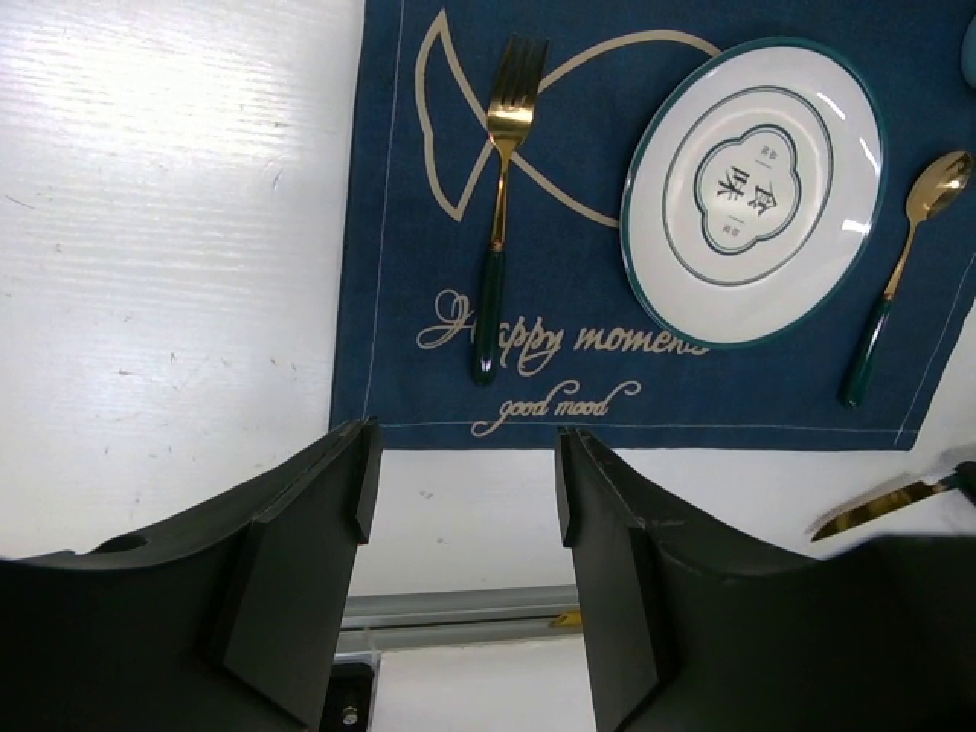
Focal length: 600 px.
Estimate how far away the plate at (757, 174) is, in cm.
33.9
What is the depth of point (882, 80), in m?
0.360
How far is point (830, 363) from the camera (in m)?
0.437
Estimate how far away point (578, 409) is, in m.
0.397
